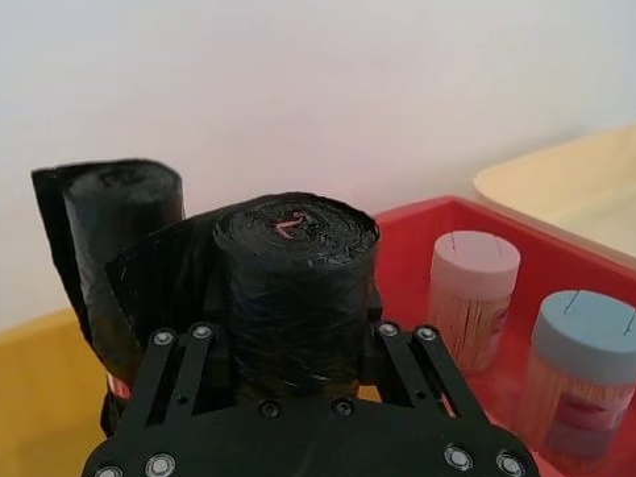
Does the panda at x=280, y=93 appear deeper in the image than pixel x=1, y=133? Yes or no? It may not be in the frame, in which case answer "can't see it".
can't see it
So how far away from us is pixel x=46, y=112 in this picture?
27.9 centimeters.
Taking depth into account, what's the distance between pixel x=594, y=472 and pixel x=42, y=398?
30.5 centimeters.
